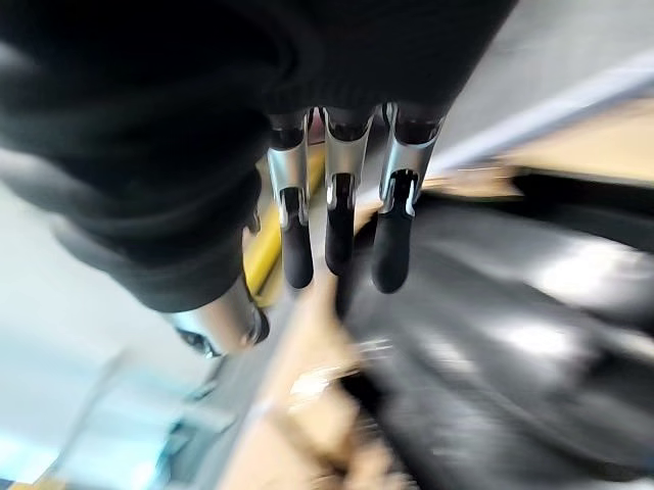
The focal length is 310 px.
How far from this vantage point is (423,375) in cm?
18.2

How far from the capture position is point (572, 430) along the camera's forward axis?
0.366 feet

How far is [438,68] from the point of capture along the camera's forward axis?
0.059 metres

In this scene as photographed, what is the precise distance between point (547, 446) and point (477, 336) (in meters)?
0.058

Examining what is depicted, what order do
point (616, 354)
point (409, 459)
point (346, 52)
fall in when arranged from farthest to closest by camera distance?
point (409, 459) → point (616, 354) → point (346, 52)

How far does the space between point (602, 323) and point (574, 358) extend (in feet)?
0.059

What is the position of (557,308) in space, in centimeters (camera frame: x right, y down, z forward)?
(11.0, 2.4, 14.0)

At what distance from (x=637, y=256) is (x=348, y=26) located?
151 mm

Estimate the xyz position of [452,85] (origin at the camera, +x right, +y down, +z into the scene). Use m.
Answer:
(0.028, -0.035, 0.064)

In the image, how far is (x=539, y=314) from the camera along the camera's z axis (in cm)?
14.6

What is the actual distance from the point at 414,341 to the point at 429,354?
17mm

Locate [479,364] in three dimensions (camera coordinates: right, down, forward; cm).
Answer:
(8.3, 5.6, 15.7)

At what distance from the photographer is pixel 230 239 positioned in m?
0.064

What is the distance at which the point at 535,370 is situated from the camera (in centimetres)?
13.4

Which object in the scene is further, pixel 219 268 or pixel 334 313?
pixel 334 313

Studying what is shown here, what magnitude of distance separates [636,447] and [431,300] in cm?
12.0

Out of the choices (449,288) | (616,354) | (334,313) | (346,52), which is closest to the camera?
(346,52)

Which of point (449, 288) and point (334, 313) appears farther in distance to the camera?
point (334, 313)

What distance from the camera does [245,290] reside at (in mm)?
86

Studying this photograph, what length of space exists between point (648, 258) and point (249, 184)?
0.515 feet

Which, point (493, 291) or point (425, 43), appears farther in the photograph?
point (493, 291)

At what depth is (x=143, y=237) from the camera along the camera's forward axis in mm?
55

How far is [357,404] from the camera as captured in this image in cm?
21.7
